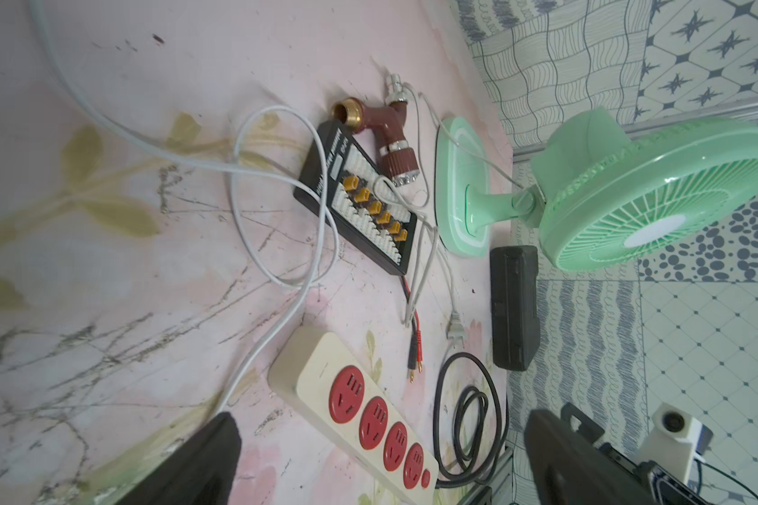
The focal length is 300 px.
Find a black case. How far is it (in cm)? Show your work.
Location: (513, 262)
Endpoints: (513, 246), (517, 370)
Span in pixels = sqrt((517 - 513)^2 + (370 - 246)^2) = 124 px
Real span: about 23.1 cm
Distance = focal length * real span / span in pixels = 300 * 23.1 / 124 = 55.9 cm
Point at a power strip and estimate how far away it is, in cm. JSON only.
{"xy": [318, 377], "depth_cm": 20.2}
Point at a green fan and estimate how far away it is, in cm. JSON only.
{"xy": [624, 194], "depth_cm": 28.8}
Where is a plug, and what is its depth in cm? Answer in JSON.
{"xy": [456, 333], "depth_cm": 43.7}
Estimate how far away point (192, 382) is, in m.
0.17
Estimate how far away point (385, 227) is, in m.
0.30
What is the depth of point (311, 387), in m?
0.20
